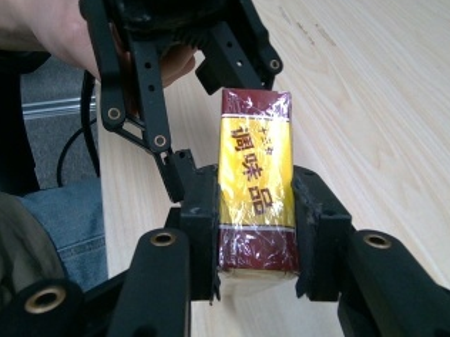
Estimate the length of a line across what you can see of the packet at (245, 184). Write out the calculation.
Real span ≈ 2.1 cm
Opposite edges: (220, 184), (289, 184)
Span in pixels = 289 − 220 = 69 px
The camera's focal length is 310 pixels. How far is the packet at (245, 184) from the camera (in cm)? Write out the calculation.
Depth = focal length × real span ÷ span in pixels = 310 × 2.1 ÷ 69 = 9.4 cm
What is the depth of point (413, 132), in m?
0.304
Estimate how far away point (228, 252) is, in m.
0.083
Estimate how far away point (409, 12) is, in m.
0.448
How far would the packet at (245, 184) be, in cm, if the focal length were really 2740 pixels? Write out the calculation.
Depth = focal length × real span ÷ span in pixels = 2740 × 2.1 ÷ 69 = 83.4 cm
